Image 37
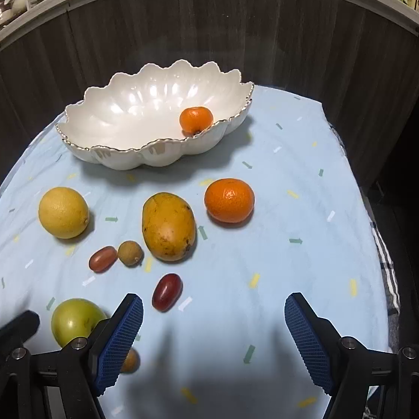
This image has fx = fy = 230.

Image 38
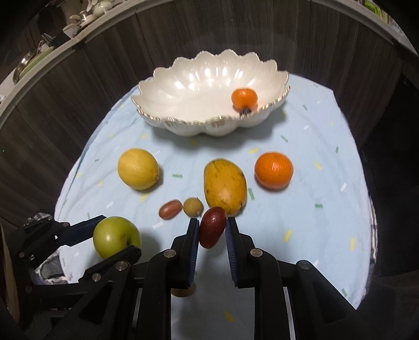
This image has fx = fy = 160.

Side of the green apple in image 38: left.
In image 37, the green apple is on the left.
